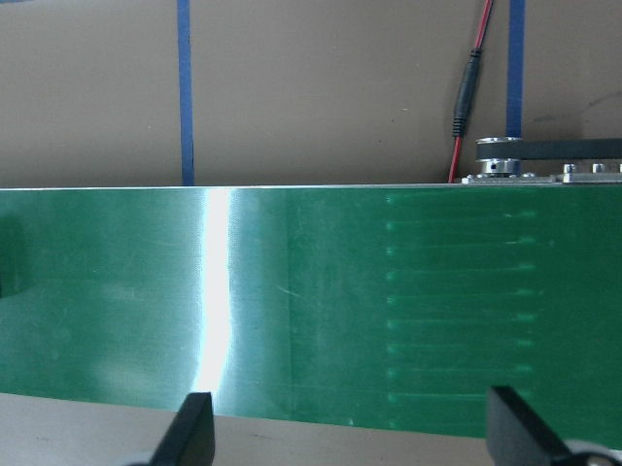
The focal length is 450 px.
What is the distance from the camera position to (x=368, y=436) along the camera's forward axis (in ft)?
1.16

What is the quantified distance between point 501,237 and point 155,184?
0.26 meters

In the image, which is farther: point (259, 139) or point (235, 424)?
point (235, 424)

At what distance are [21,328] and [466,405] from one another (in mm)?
312

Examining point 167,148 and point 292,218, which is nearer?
point 292,218

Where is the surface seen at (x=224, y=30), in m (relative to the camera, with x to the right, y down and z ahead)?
(-0.071, -0.152, 0.342)

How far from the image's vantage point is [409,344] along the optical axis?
27.7 cm

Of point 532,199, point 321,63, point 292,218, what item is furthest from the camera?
point 321,63

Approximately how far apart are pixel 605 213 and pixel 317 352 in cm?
18.7

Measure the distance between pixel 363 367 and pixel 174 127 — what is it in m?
0.23

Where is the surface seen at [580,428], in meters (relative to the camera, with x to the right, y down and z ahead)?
(0.154, 0.116, 0.260)

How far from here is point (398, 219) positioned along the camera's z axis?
0.27m

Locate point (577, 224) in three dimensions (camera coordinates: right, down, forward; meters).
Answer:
(0.146, -0.003, 0.250)

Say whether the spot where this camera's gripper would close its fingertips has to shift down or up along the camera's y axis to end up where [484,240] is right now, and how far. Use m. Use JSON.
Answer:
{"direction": "up", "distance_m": 0.054}

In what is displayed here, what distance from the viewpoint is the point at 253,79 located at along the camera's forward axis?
341 millimetres

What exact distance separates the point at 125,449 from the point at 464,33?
436mm

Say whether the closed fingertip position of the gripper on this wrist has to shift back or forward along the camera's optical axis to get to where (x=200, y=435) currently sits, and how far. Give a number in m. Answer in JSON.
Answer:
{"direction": "back", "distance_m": 0.031}

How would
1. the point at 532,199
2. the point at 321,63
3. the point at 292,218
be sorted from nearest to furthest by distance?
the point at 532,199 → the point at 292,218 → the point at 321,63

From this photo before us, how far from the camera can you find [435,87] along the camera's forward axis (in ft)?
1.04

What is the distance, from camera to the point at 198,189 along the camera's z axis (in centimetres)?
29.2

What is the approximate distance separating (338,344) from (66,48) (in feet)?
1.06

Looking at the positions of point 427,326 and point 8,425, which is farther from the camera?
point 8,425

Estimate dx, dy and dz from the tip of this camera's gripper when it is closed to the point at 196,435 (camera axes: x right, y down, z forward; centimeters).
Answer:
(-4.4, -0.3, -3.5)

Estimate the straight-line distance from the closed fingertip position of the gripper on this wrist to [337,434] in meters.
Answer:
0.22

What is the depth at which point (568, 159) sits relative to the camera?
10.66 inches

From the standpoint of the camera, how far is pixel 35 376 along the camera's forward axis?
326 millimetres

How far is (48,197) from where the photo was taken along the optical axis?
31.1 cm
